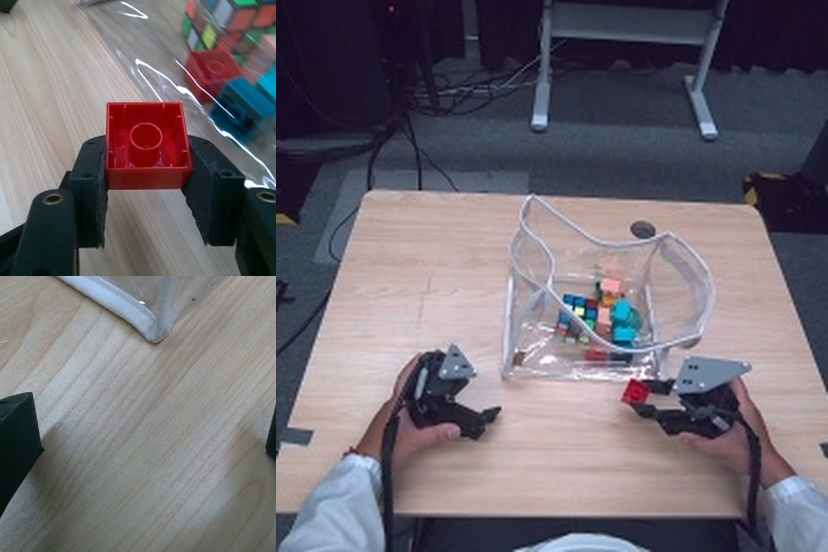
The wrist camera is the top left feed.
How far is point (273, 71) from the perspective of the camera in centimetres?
16.2

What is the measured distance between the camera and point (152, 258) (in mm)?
127

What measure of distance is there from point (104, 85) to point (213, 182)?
13.5 cm

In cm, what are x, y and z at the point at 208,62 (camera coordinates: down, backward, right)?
(-5.3, -17.8, 4.9)

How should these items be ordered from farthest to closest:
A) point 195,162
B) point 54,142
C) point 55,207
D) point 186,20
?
point 186,20 > point 54,142 > point 195,162 > point 55,207

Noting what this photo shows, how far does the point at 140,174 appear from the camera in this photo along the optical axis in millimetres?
80

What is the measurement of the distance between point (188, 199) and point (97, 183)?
1.42 inches

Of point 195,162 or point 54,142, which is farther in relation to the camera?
point 54,142

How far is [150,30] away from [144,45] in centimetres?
2.3

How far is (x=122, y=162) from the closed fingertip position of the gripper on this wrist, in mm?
25

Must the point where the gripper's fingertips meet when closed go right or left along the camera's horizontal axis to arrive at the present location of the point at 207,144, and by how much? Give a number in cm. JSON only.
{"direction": "right", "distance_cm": 2.1}

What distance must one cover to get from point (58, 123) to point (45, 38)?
0.09 m

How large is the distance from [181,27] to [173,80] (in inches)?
2.84

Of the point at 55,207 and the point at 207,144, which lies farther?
the point at 207,144

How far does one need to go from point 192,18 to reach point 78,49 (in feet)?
0.32

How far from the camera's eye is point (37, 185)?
5.50 inches

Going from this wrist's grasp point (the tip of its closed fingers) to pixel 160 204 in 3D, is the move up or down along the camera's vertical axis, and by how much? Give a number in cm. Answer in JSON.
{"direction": "down", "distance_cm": 3.1}

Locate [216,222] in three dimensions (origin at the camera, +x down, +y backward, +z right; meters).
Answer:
(0.024, -0.072, 0.022)

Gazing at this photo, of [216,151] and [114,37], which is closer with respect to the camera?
[216,151]

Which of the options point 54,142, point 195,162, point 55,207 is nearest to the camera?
point 55,207

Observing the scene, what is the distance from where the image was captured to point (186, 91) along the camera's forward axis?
19.1 centimetres

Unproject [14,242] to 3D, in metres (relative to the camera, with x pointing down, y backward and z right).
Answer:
(0.026, -0.061, -0.031)

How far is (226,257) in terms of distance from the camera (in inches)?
5.14

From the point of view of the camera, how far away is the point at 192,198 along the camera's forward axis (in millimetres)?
83

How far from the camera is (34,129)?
0.16m

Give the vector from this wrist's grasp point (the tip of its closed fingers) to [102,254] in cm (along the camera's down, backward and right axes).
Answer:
(5.2, -1.2, -2.1)

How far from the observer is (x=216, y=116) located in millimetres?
174
